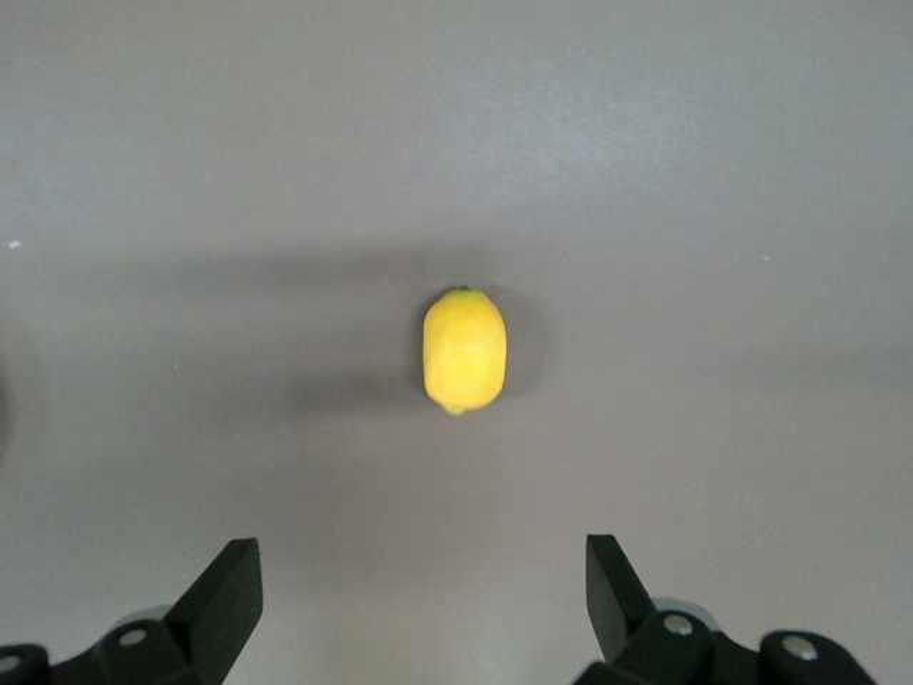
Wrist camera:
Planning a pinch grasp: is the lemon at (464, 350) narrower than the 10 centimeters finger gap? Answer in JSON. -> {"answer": true}
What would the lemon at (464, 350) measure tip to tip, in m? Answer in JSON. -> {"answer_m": 0.089}
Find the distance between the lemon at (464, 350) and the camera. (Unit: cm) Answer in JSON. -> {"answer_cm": 37.5}
